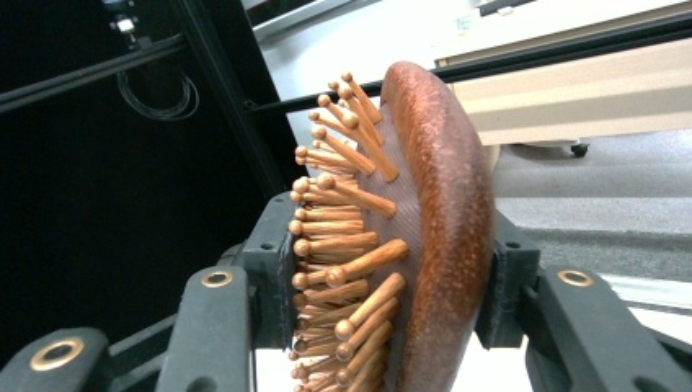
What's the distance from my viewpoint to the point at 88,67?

105.1 centimetres.

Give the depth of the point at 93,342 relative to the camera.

6.1 centimetres.

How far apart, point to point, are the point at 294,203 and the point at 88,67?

126.5 centimetres.

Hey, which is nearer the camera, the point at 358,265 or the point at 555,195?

The point at 358,265.

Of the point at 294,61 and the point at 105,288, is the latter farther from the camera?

No.

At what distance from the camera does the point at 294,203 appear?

10.8 centimetres.

